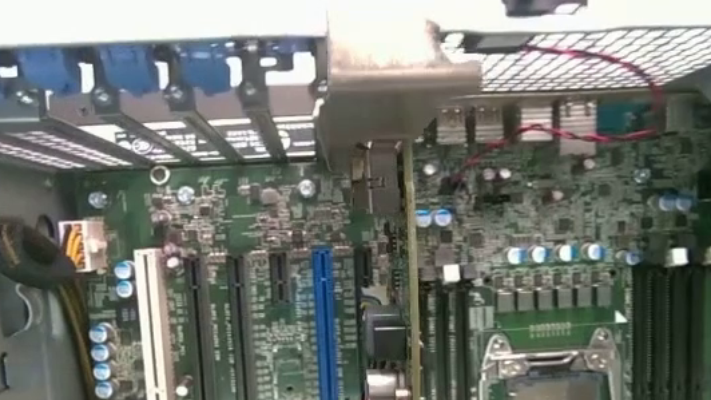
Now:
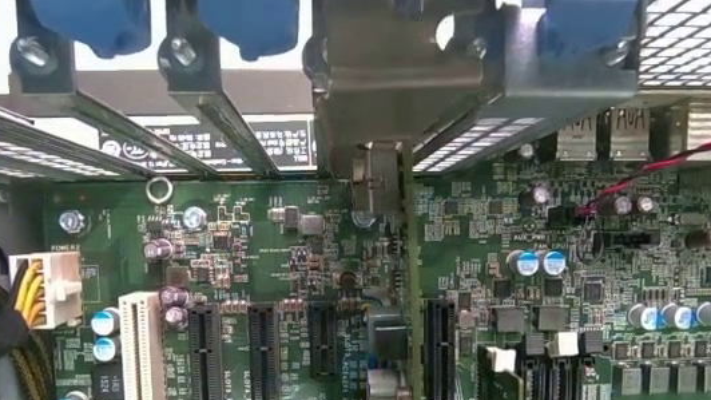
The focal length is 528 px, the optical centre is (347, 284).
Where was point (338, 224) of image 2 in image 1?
[289, 195]
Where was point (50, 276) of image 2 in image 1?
[86, 235]
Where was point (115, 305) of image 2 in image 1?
[131, 258]
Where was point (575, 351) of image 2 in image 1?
[458, 278]
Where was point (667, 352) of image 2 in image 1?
[533, 282]
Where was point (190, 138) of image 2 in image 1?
[181, 137]
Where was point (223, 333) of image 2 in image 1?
[209, 277]
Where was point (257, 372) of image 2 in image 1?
[233, 302]
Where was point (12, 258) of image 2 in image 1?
[60, 224]
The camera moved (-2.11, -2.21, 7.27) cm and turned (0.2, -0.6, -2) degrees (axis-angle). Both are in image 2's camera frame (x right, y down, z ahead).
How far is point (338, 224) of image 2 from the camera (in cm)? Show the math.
Match in image 1: (289, 195)
Lens distortion: small
With the camera's turn undone = (289, 195) rotated by (-0.2, 0.6, 2) degrees = (298, 195)
Disparity in x = 298 - 338 = -40 px
Pixels from centre = 298 - 347 = -49 px
Depth = (focal length · move right - pixels from centre · move ahead) / disparity = (528 · (-2.11) - (-49) · 7.27) / (-40) = (-1114.08 - (-356.23)) / (-40) = -757.85 / (-40) = 18.9 cm
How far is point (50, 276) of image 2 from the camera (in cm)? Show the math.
Match in image 1: (86, 235)
Lens distortion: small
With the camera's turn undone = (86, 235) rotated by (-0.2, 0.6, 2) degrees = (95, 228)
Disparity in y = 228 - 276 = -48 px
Pixels from centre = 228 - 284 = -56 px
Depth = (focal length · move down - pixels from centre · move ahead) / disparity = (528 · (-2.21) - (-56) · 7.27) / (-48) = (-1166.88 - (-407.12)) / (-48) = -759.76 / (-48) = 15.8 cm
